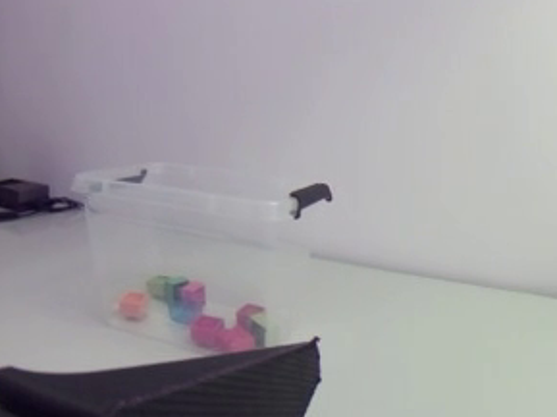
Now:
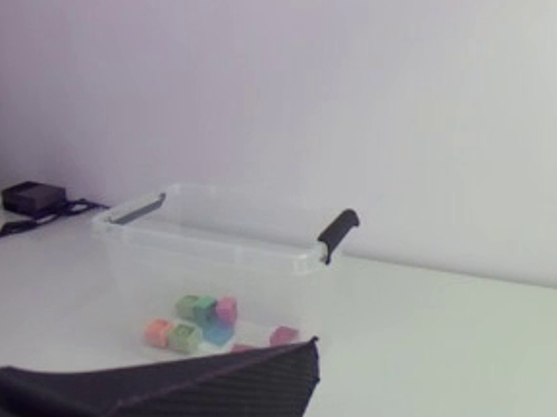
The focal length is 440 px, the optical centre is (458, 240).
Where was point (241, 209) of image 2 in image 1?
[219, 190]
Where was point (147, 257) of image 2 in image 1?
[124, 217]
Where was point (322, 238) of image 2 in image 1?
[293, 195]
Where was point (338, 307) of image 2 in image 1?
[310, 298]
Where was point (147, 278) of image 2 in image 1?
[122, 240]
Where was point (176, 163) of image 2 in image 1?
[158, 164]
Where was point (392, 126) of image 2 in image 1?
[368, 129]
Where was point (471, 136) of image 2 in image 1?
[445, 138]
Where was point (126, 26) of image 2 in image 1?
[119, 29]
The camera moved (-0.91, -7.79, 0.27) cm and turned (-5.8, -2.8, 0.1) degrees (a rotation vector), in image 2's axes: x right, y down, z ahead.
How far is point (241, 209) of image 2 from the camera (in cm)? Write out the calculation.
In image 1: (219, 190)
Lens distortion: too large to triangulate
Estimated depth: about 51.9 cm
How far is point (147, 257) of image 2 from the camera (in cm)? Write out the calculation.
In image 1: (124, 217)
Lens distortion: too large to triangulate
Estimated depth: about 36.7 cm
